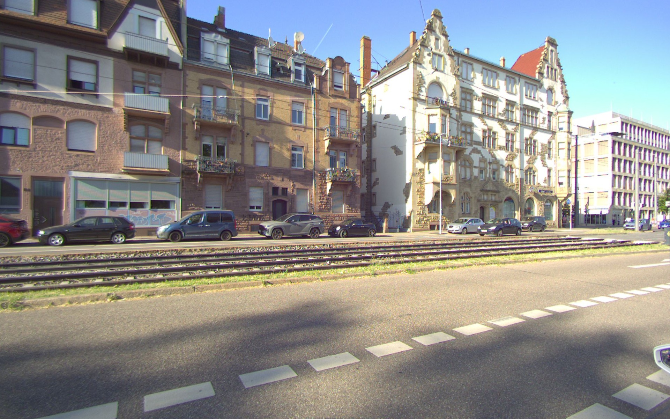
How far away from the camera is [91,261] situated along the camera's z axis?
10900 mm

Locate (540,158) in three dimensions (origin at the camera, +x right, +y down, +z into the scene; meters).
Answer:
(26.78, -6.77, 45.30)

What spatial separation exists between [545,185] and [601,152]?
46686 millimetres

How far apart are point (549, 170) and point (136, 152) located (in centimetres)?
4804

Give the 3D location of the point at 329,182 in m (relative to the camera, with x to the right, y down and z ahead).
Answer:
(-0.66, -2.39, 28.44)

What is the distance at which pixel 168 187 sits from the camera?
915 inches

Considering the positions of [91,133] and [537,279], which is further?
[91,133]

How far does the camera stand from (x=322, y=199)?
28.9 m

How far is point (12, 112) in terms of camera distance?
19.4m

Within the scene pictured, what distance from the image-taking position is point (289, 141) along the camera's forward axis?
27644 millimetres

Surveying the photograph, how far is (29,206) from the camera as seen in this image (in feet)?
64.6

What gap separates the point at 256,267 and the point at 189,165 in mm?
16546

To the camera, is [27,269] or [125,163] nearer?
[27,269]

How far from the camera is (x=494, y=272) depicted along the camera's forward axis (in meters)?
8.41

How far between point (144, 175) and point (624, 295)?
2447 centimetres

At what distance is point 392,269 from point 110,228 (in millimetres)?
16101

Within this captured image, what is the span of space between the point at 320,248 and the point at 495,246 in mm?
8196

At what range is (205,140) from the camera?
24536 mm

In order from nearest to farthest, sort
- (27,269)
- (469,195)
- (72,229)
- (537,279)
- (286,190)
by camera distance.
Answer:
(537,279)
(27,269)
(72,229)
(286,190)
(469,195)

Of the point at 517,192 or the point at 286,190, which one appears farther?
the point at 517,192

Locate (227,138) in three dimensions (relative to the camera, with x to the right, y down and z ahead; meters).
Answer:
(-8.03, -5.15, 25.03)

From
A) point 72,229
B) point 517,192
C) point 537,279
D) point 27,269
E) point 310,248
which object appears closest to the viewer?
point 537,279

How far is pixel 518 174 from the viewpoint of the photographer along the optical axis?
42.9 meters
